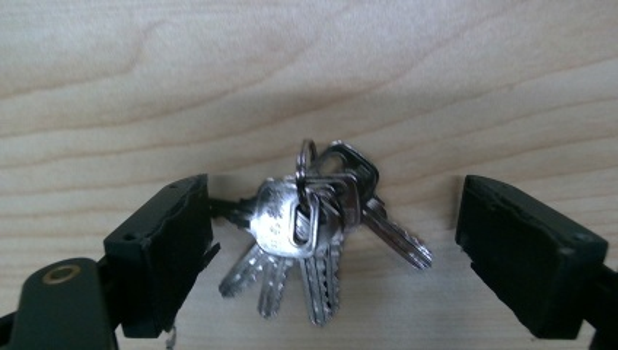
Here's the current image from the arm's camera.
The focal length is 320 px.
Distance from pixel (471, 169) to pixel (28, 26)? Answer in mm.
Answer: 140
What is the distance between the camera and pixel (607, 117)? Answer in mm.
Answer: 96
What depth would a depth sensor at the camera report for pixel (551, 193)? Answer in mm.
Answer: 102
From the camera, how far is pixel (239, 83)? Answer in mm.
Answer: 95
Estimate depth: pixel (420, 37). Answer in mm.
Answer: 91
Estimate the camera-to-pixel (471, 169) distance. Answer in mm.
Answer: 100
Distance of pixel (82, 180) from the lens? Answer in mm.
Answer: 102
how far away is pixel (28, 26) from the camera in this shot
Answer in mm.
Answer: 92
